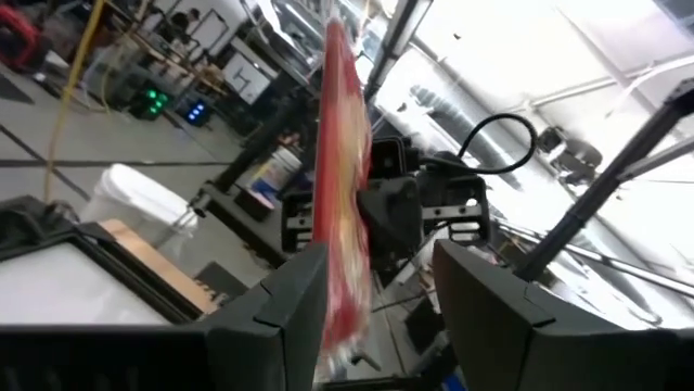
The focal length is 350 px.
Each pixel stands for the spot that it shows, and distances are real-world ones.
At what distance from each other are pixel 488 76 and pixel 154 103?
12.912 ft

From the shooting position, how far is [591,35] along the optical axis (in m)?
2.421

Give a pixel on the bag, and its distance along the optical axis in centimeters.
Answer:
(346, 178), 19.2 centimeters

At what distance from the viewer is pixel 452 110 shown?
4.330 metres

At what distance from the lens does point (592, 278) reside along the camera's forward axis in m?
3.901

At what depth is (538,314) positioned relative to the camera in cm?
6.2

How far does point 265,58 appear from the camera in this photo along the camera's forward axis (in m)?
4.735

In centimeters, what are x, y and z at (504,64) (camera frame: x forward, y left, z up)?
(339.8, -150.9, 130.8)

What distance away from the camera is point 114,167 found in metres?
1.539

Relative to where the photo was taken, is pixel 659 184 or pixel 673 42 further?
pixel 659 184

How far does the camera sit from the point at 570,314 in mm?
62

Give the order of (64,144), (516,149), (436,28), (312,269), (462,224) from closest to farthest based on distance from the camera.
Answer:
(312,269) → (462,224) → (64,144) → (436,28) → (516,149)

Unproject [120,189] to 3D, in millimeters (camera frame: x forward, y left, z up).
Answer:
(1449, 954, 39)

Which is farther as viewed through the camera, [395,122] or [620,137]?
[395,122]

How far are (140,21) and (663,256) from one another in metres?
5.965

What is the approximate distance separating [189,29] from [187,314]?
4696 mm

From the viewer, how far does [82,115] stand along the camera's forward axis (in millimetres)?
3270

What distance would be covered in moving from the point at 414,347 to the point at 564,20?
3782 millimetres
